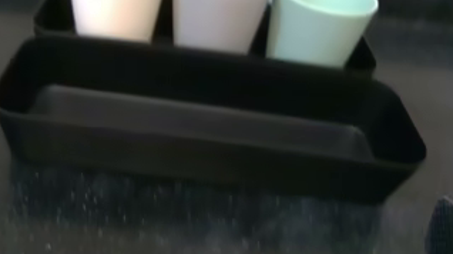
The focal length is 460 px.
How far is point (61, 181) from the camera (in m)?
0.276
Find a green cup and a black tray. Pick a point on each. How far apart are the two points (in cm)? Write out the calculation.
Green cup: at (316, 34), depth ≈ 32.4 cm
Black tray: at (177, 113), depth ≈ 33.8 cm
Offset across the image ≈ 11.3 cm
Depth offset = 33.8 - 32.4 = 1.4 cm
Distance = √(offset across the image² + depth offset²) = √(11.3² + 1.4²) = 11.4 cm
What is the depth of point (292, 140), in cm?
33.2
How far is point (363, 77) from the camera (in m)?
0.325
